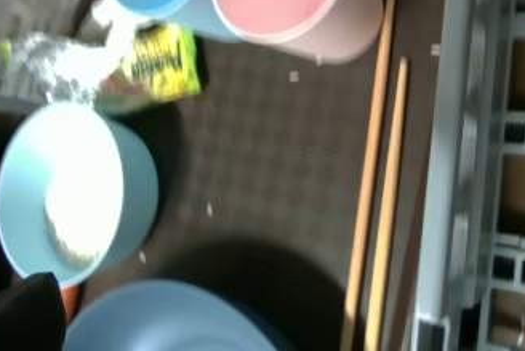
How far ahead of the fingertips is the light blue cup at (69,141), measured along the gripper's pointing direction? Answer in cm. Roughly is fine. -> ~25 centimeters
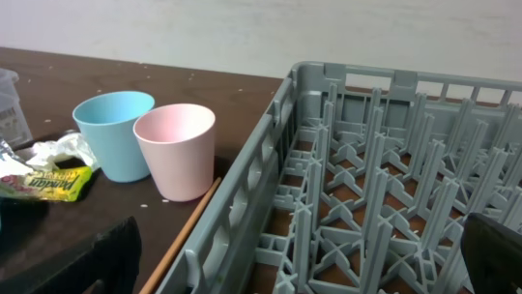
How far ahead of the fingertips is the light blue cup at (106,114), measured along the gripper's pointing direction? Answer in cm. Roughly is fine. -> ~25 centimeters
